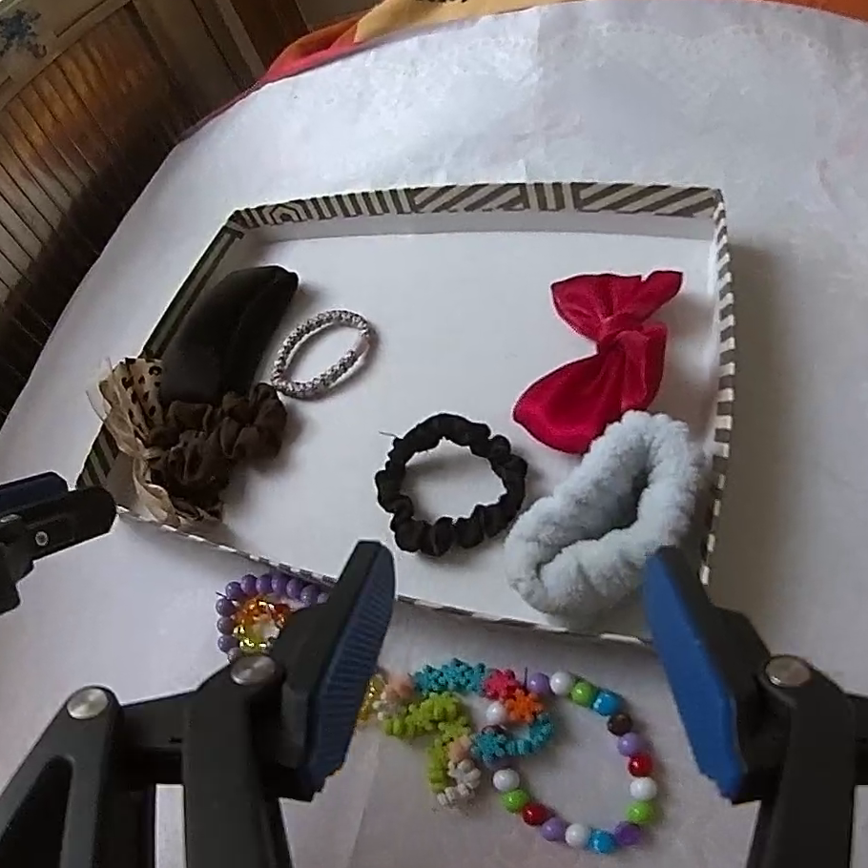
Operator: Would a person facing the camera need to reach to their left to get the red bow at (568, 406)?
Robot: Yes.
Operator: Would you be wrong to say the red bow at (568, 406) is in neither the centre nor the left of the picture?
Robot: No.
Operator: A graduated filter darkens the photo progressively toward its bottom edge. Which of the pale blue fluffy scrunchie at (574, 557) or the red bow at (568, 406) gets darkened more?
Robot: The pale blue fluffy scrunchie.
